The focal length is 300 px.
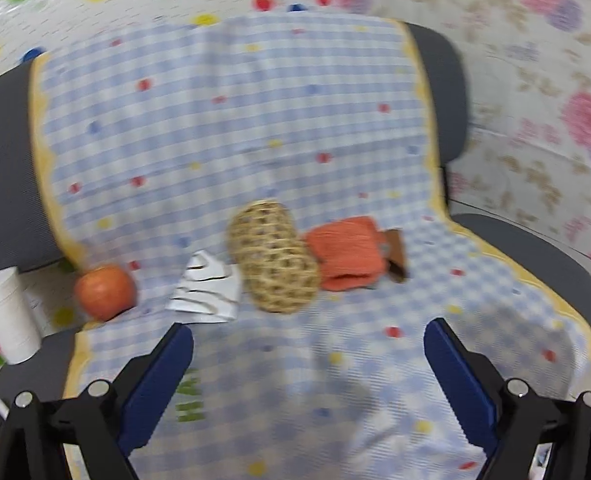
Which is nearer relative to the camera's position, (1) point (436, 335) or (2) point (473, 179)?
(1) point (436, 335)

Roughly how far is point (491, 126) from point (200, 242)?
23.82 inches

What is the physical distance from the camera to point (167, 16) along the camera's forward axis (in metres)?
0.394

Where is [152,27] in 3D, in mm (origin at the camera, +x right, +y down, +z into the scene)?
(-183, -266, 280)

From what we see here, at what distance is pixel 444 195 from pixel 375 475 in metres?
0.503

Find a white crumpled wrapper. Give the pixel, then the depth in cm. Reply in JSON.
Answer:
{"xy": [206, 288], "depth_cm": 33.0}

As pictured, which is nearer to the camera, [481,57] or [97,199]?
[97,199]

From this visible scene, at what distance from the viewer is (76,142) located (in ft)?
0.898

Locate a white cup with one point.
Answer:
(7, 315)

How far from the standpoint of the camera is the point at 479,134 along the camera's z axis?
0.542m

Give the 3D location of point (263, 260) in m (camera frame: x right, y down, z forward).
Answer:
(-0.032, 0.021, 0.299)

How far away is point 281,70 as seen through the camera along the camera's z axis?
0.357 meters

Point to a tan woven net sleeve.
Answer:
(273,256)

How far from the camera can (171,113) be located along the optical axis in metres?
0.309

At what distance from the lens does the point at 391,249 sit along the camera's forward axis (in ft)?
1.297

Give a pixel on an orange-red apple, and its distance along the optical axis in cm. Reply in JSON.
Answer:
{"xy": [105, 291], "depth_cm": 31.1}

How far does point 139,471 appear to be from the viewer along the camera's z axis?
160mm

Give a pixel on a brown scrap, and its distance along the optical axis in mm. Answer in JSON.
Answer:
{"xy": [396, 254], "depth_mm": 356}

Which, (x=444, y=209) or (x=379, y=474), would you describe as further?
(x=444, y=209)

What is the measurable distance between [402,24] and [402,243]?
0.383m

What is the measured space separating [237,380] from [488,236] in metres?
0.419

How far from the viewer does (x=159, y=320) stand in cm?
31.5

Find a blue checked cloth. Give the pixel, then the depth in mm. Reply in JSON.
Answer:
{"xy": [260, 134], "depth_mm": 370}
